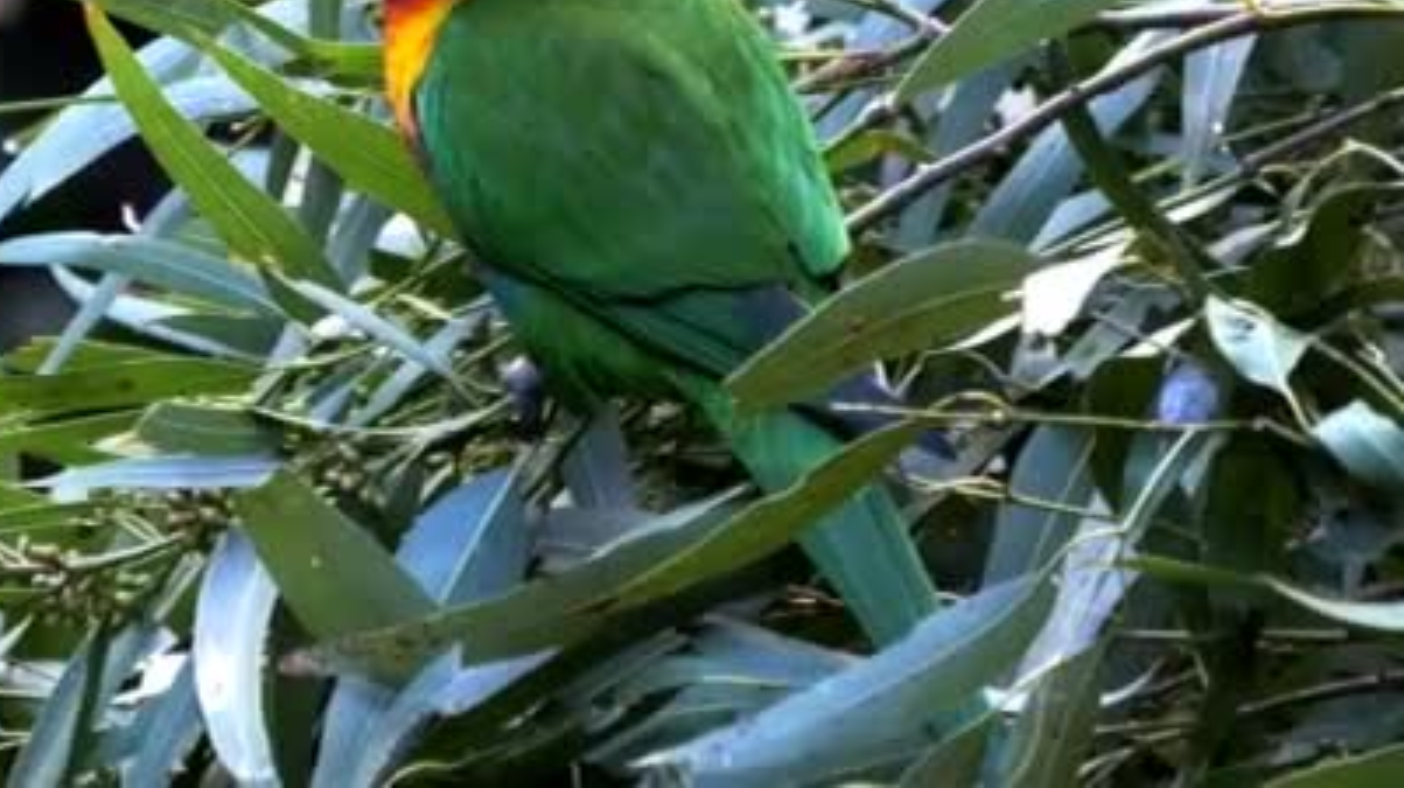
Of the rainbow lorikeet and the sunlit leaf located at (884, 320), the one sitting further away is the rainbow lorikeet.
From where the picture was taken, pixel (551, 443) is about 1.40 meters away.
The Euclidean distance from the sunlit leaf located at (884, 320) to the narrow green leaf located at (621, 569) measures 0.09 meters.
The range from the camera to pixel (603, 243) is 1.47 meters.
